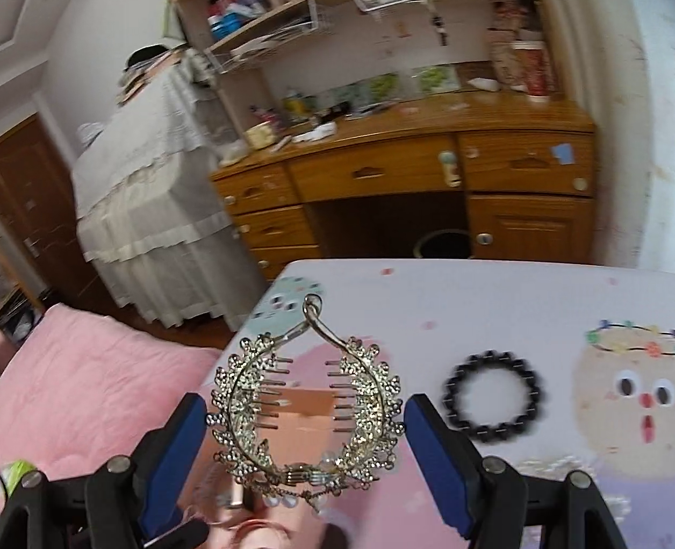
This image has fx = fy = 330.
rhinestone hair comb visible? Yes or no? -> yes
